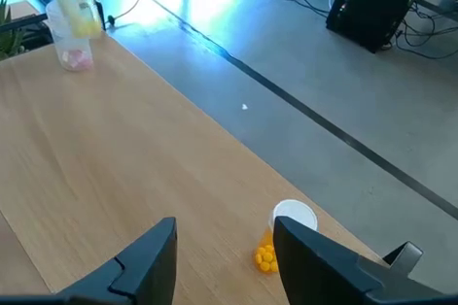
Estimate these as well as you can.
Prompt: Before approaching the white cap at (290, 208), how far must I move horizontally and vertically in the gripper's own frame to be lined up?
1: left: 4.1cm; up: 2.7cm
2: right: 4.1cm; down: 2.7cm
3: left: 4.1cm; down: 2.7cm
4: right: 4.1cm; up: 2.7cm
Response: 2

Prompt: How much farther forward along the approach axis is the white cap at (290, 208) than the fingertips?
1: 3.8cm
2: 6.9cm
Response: 2

